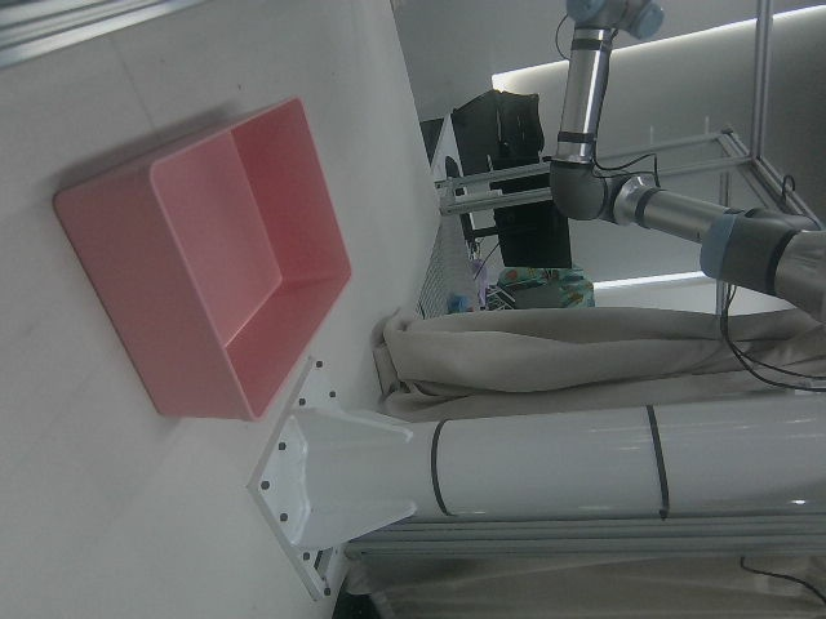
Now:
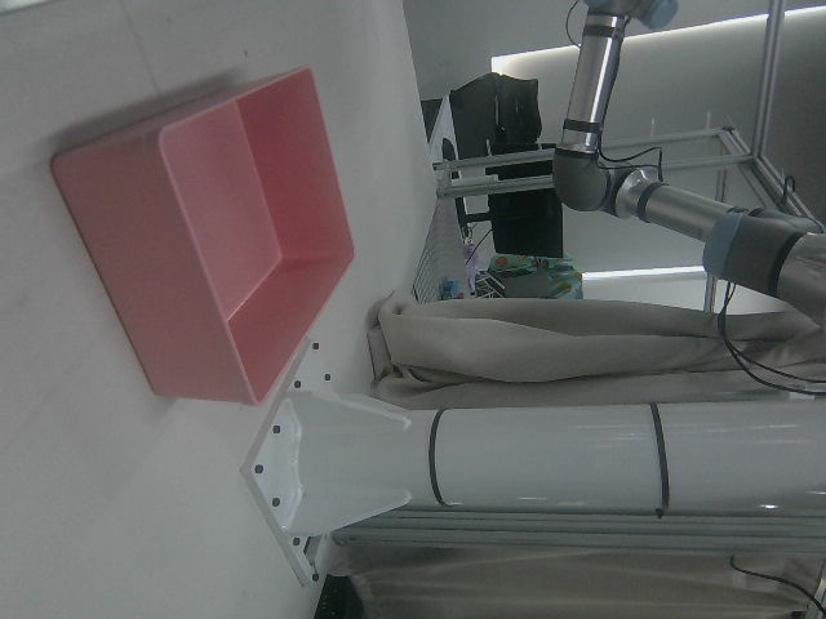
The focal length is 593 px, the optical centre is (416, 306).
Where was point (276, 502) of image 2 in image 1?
[284, 517]
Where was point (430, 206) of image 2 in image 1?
[434, 224]
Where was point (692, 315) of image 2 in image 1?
[695, 318]
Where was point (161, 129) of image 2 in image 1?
[152, 163]
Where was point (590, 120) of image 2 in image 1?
[583, 131]
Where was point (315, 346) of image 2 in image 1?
[319, 364]
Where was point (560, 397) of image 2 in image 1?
[566, 406]
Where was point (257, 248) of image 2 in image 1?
[257, 271]
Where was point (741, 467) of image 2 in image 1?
[738, 465]
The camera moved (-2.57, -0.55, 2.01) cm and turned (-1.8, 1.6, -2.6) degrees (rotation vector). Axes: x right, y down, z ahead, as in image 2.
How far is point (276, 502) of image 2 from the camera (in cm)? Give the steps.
In image 1: (284, 517)
Lens distortion: small
Corrected for the turn = (284, 517) rotated by (1.8, -1.6, 2.6) degrees = (259, 491)
Disparity in x = 259 - 276 = -17 px
Pixels from centre = 259 - 416 = -157 px
Depth = (focal length * move right - pixels from centre * move ahead) / disparity = (593 * (-2.57) - (-157) * 2.01) / (-17) = (-1524.01 - (-315.57)) / (-17) = -1208.44 / (-17) = 71.1 cm
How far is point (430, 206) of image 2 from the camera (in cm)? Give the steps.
In image 1: (434, 224)
Lens distortion: small
Corrected for the turn = (434, 224) rotated by (1.8, -1.6, 2.6) degrees = (422, 206)
Disparity in x = 422 - 430 = -8 px, too small to triangulate
Depth by eye ≈ 176.2 cm
